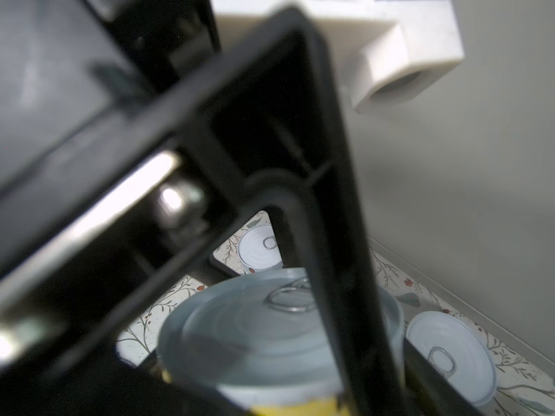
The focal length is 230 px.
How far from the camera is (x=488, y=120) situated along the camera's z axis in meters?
0.186

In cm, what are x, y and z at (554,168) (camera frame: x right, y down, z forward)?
(21.0, -2.8, 16.7)

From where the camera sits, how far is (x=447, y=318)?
0.783 feet

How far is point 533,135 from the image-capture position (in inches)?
6.62

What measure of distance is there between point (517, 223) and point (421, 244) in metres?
0.105

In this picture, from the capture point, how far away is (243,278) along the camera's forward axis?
0.342 feet

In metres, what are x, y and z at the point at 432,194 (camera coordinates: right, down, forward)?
(0.174, -0.014, 0.254)

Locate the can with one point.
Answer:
[254,324]

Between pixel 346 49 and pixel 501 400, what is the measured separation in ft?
1.157

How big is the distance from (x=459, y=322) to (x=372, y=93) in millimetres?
261

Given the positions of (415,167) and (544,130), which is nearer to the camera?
(544,130)

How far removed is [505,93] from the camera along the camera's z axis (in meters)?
0.170

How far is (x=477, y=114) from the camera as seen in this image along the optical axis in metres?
0.189

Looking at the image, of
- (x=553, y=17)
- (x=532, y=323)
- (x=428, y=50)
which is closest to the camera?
(x=428, y=50)

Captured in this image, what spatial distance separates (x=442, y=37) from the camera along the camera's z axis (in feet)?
0.235

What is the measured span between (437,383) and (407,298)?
0.989ft

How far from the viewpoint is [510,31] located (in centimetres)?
15.4

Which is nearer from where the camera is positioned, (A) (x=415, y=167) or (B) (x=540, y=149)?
(B) (x=540, y=149)
